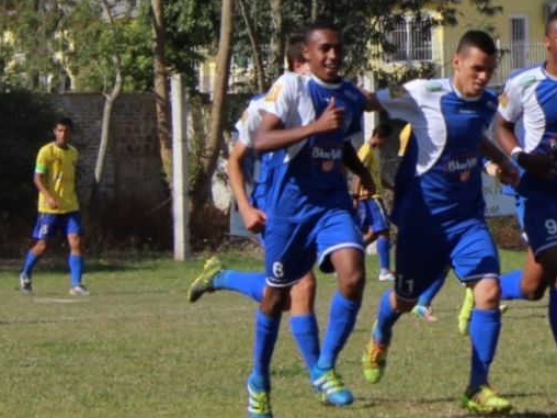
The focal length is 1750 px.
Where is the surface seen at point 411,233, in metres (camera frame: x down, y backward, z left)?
(0.13, -9.23, -0.70)

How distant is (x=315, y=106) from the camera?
29.2 feet

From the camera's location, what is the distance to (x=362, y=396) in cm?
1006

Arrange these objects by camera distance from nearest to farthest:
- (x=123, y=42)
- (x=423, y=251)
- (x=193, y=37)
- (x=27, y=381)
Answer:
(x=423, y=251)
(x=27, y=381)
(x=123, y=42)
(x=193, y=37)

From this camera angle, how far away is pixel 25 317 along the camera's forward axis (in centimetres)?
1701

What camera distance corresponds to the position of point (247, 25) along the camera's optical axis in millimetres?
31511

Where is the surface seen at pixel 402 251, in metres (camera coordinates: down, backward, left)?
(0.23, -9.36, -0.67)

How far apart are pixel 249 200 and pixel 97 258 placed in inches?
722

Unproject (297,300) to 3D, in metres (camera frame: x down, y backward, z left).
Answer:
(0.50, -9.60, -0.11)

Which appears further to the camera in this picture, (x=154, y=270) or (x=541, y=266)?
(x=154, y=270)

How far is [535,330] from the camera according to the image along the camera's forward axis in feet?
45.6

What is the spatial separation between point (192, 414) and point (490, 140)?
2175 millimetres

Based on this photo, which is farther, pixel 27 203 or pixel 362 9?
pixel 362 9

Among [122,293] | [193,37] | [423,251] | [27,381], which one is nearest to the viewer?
[423,251]

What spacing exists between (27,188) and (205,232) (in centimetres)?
302

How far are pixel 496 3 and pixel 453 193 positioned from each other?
35.6 meters

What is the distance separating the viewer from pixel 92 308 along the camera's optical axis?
59.6 feet

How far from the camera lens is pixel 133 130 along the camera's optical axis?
30.1m

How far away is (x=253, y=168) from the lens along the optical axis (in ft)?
35.3

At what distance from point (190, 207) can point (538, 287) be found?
61.5ft

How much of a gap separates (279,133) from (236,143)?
0.41 metres

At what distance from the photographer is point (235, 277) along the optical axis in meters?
10.7

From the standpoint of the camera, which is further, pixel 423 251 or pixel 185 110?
pixel 185 110
